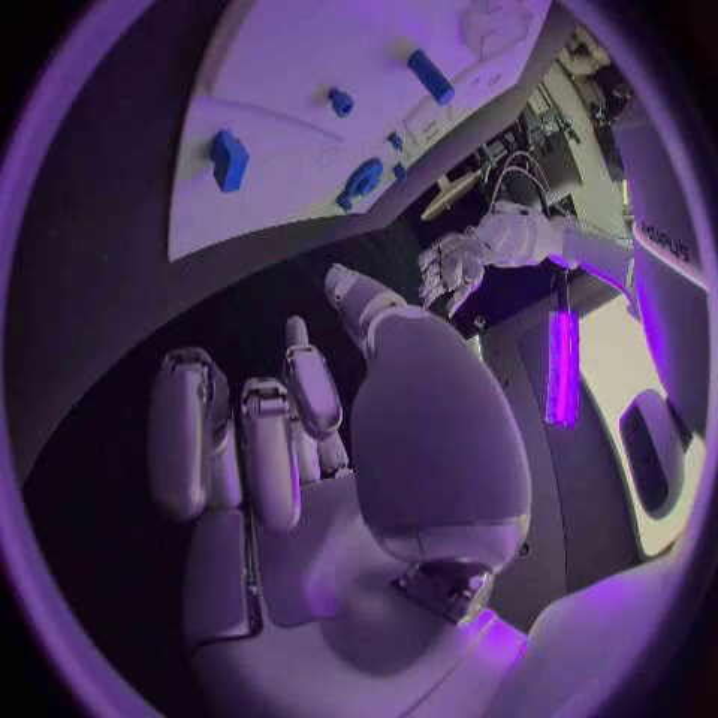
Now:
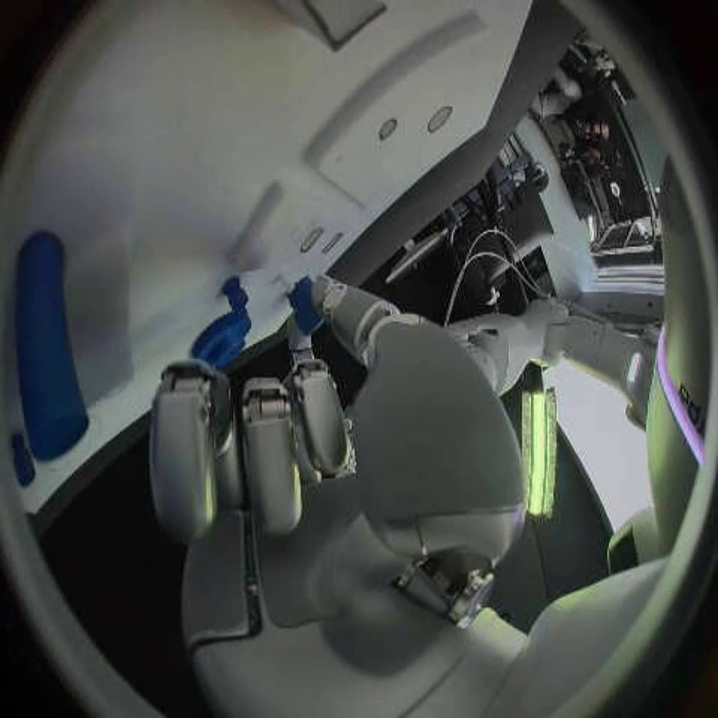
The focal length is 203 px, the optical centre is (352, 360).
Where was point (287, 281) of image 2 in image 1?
[400, 156]
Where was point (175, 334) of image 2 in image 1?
[363, 147]
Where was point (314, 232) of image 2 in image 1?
[429, 124]
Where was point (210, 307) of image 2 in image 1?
[379, 143]
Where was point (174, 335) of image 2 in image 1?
[362, 148]
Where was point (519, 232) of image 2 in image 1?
[550, 178]
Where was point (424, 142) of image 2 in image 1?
[485, 89]
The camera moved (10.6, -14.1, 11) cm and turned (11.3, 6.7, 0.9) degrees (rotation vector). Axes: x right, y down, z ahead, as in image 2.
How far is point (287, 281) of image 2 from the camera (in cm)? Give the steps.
Match in image 1: (400, 156)
Lens distortion: too large to triangulate
Depth by eye ~ 20.0 cm
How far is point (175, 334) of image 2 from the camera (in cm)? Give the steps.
Match in image 1: (363, 147)
Lens distortion: too large to triangulate
Depth by eye ~ 10.7 cm
